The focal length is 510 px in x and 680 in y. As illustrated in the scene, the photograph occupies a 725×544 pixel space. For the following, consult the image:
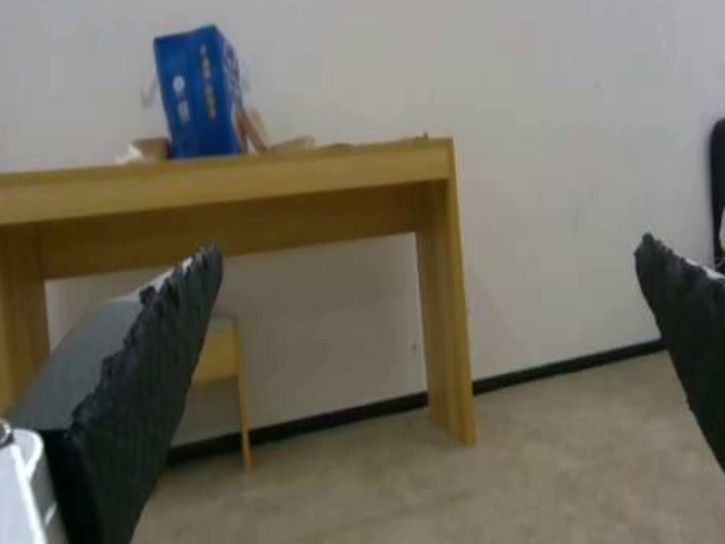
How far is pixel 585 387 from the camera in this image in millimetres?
1946

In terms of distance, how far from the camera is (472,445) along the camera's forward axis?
5.315ft

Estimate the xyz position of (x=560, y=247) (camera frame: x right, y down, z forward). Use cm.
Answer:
(85.6, -7.8, 214.4)

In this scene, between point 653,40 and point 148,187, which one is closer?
point 148,187

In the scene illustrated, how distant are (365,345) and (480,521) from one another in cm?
87.6

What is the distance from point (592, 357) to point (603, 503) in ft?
3.524

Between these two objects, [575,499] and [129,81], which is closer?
[575,499]

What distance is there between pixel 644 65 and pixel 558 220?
27.50 inches

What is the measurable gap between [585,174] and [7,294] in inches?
83.39

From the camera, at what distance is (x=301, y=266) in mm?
1966

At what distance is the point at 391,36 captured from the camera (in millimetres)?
1992

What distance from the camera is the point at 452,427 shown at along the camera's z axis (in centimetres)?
175.0

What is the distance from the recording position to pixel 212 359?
5.561 feet

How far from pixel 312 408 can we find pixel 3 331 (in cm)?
98.6

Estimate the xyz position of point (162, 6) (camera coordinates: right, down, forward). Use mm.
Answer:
(-702, -704, 1831)

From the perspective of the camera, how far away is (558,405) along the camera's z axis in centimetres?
182.9

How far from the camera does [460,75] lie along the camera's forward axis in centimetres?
205.2

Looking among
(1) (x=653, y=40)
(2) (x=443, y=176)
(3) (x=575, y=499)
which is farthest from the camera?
(1) (x=653, y=40)

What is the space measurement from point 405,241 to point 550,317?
68.0 cm

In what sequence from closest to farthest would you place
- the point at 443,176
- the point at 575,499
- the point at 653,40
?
1. the point at 575,499
2. the point at 443,176
3. the point at 653,40

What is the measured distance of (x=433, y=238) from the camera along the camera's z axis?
1.776m

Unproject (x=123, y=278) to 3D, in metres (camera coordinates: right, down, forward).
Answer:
(-0.817, 0.018, 1.801)

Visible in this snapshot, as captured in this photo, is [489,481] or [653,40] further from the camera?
[653,40]
